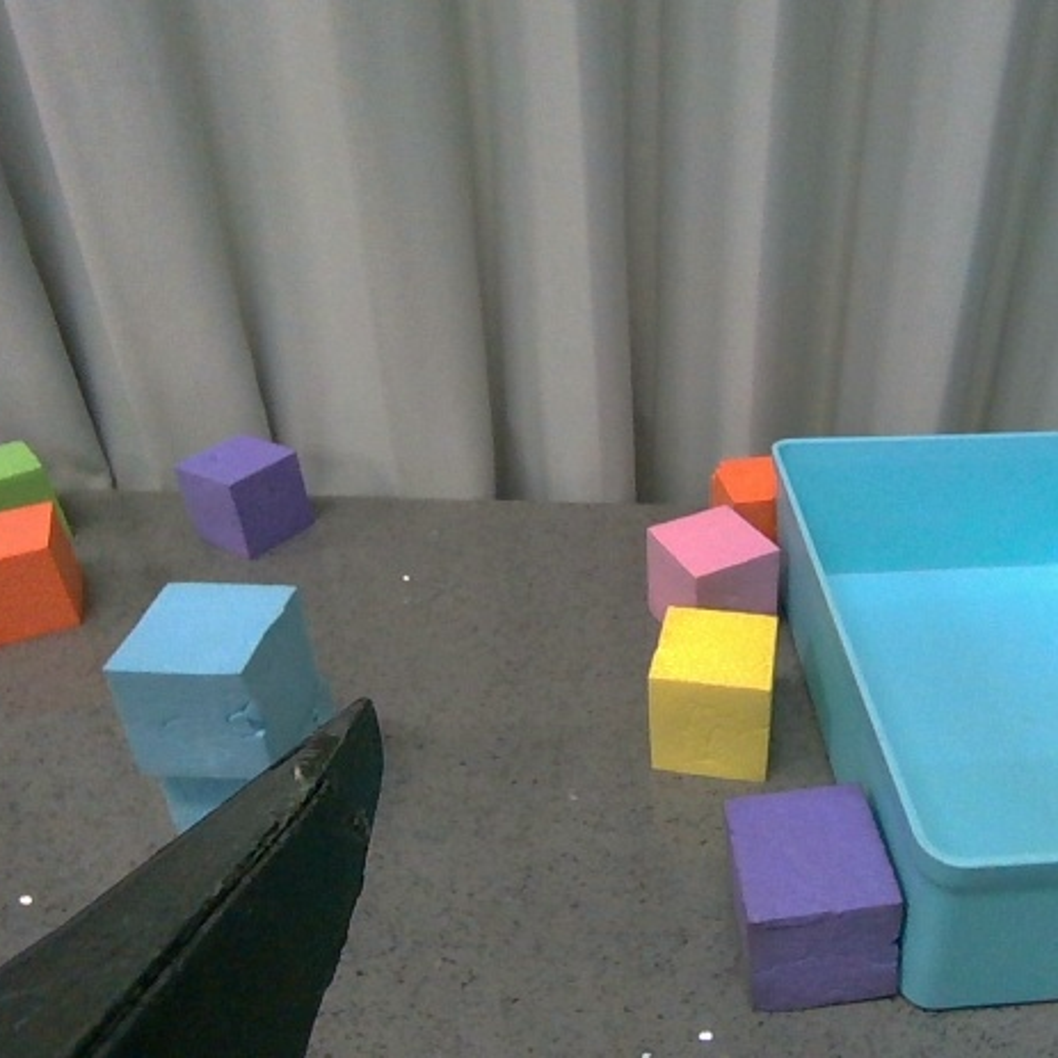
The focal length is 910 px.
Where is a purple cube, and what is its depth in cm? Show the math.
Location: (816, 894)
Edge pixels: (805, 788), (833, 1003)
Size in pixels = √((833 - 805)² + (1003 - 788)²) = 217 px
Real size ≈ 8.3 cm
Depth = focal length · real size / size in pixels = 910 · 8.3 / 217 = 34.8 cm
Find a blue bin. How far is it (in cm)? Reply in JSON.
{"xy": [1027, 670], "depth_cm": 53.2}
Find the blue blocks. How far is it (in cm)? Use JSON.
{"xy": [215, 693], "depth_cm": 37.1}
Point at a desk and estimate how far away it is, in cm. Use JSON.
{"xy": [499, 876], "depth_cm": 41.6}
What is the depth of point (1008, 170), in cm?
61.9
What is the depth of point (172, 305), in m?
0.640
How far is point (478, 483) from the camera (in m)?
0.727
